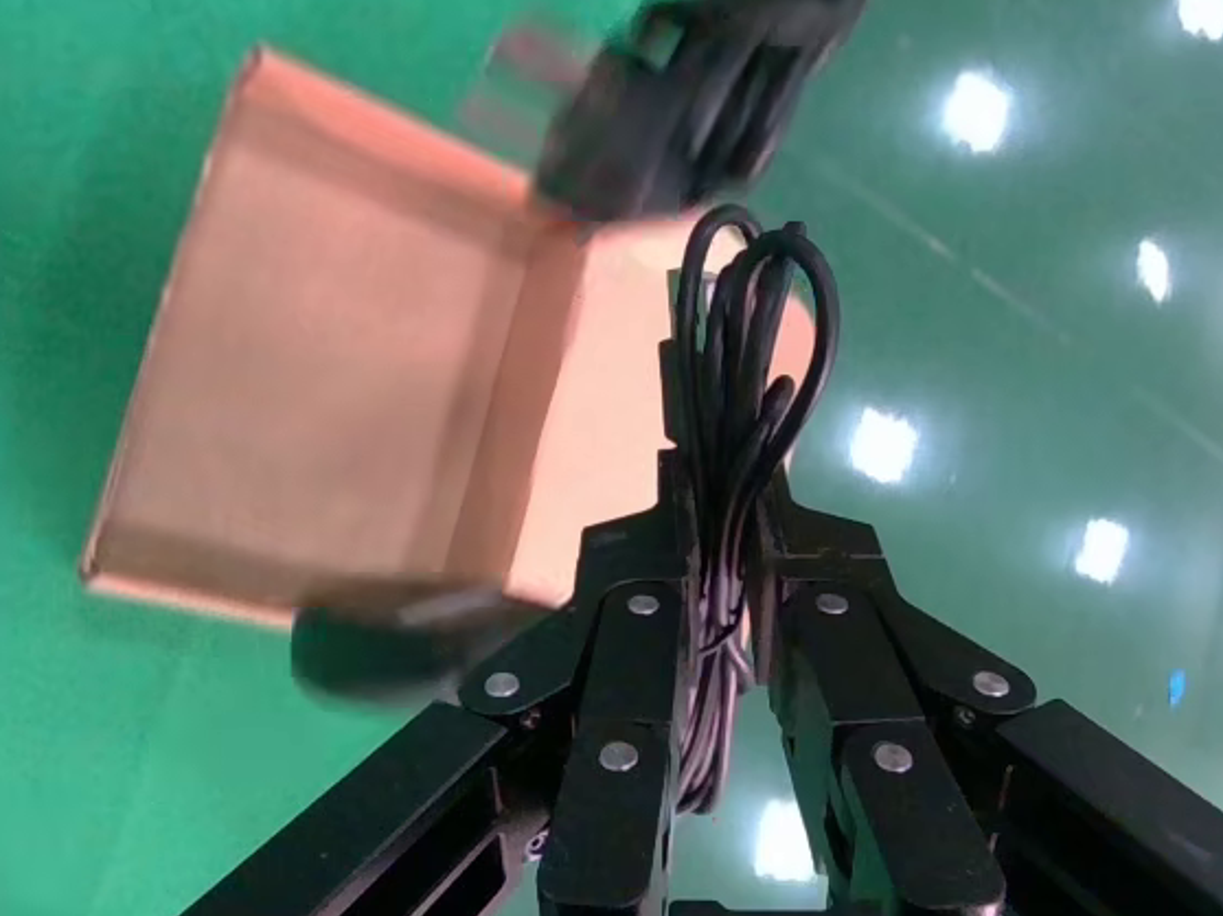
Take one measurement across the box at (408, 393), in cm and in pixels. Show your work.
True span ≈ 22.9 cm
Endpoints: (343, 610), (482, 153)
Apparent span = √((482 − 343)² + (610 − 153)²) = 478 px
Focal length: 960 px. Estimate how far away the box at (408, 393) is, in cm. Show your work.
Depth = focal length × true span ÷ apparent span = 960 × 22.9 ÷ 478 = 46.0 cm
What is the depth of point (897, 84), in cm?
67.2
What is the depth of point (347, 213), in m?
0.448
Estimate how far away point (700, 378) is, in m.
0.149
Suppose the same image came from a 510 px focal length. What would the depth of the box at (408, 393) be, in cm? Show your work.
Depth = focal length × true span ÷ apparent span = 510 × 22.9 ÷ 478 = 24.4 cm
